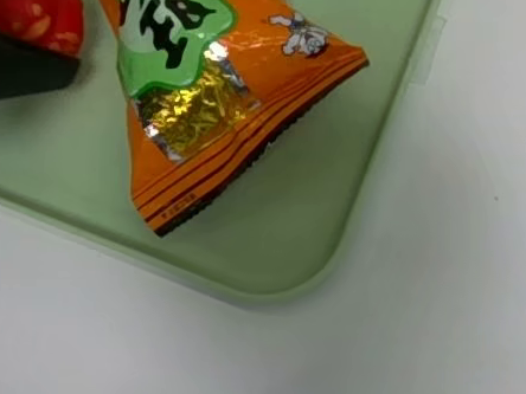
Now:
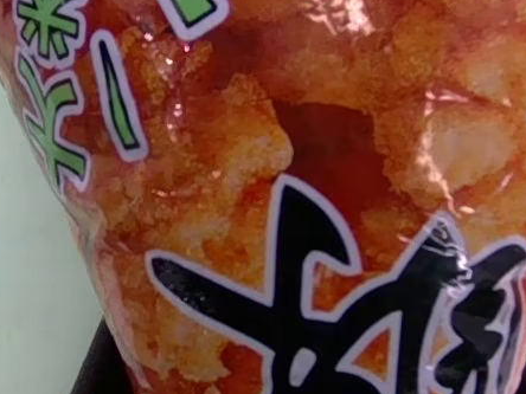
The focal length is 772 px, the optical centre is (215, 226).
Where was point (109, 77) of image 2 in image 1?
moved
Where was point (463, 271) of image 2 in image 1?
moved
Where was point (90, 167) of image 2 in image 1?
moved
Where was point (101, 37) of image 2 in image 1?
moved
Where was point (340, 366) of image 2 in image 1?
moved
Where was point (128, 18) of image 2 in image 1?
moved
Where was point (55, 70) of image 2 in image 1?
moved
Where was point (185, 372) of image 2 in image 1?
moved
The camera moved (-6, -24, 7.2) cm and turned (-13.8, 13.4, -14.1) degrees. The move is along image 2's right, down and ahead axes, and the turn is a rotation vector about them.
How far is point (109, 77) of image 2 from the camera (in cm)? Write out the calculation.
In image 1: it moved, so can't triangulate
Depth ≈ 5.9 cm
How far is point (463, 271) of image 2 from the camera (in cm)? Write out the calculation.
In image 1: it moved, so can't triangulate
Depth ≈ 5.9 cm
